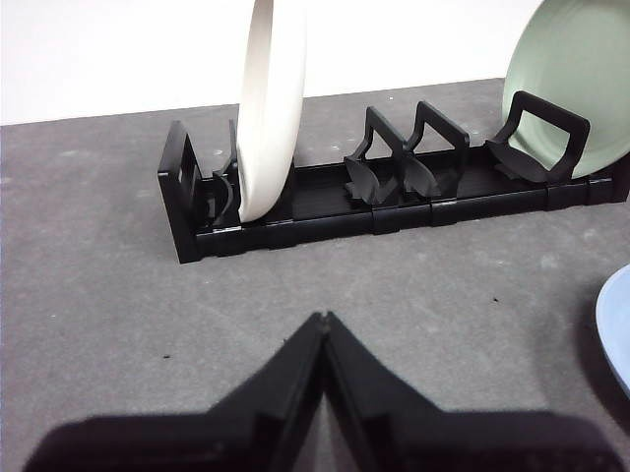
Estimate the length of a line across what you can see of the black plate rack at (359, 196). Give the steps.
Physical size ≈ 34.1 cm
Edges: (162, 194), (587, 135)
Size in the image = √((587 - 162)² + (194 - 135)²) = 429 px
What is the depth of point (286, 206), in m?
0.387
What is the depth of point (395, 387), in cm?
8.6
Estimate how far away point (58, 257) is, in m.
0.371
